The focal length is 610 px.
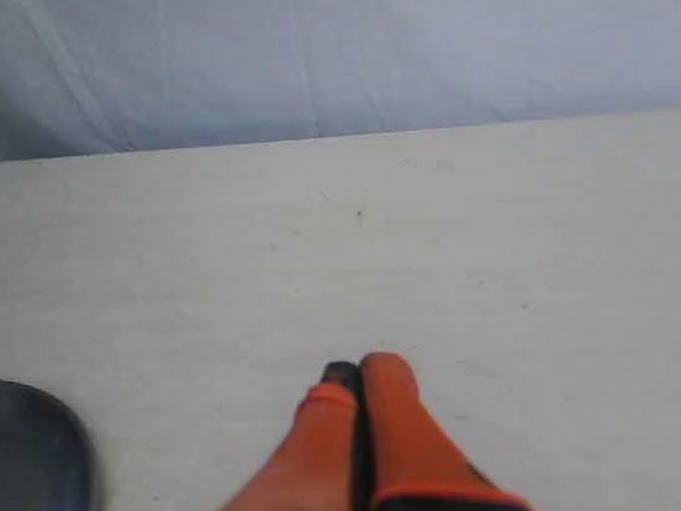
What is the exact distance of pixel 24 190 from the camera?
66.5 centimetres

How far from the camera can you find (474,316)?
1.310 ft

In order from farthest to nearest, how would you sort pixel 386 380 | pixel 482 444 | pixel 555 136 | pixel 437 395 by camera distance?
pixel 555 136, pixel 437 395, pixel 482 444, pixel 386 380

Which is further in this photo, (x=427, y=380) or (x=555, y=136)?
(x=555, y=136)

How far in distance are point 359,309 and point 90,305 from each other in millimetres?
209

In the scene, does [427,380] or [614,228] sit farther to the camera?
[614,228]

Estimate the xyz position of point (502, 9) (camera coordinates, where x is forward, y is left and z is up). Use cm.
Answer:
(59.0, -15.9, 24.1)

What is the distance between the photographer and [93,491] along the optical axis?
328 mm

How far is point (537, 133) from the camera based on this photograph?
23.58 inches

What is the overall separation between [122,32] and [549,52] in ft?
1.456

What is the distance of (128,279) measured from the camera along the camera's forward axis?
495mm

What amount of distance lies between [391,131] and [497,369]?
1.276 ft

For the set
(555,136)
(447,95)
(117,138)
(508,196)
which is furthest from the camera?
(117,138)

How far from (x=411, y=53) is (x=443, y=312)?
0.332m

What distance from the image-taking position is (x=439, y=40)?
616 millimetres

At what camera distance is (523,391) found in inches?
13.57

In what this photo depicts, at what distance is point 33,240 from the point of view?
571mm

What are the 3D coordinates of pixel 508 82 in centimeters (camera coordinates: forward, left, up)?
(63.6, -17.8, 18.3)

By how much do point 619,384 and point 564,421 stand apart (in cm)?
4.3

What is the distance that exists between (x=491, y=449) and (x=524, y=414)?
1.18 inches

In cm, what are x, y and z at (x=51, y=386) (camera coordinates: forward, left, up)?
(40.5, 18.7, -8.5)

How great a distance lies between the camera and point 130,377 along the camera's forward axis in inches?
15.82

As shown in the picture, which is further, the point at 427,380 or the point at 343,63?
the point at 343,63
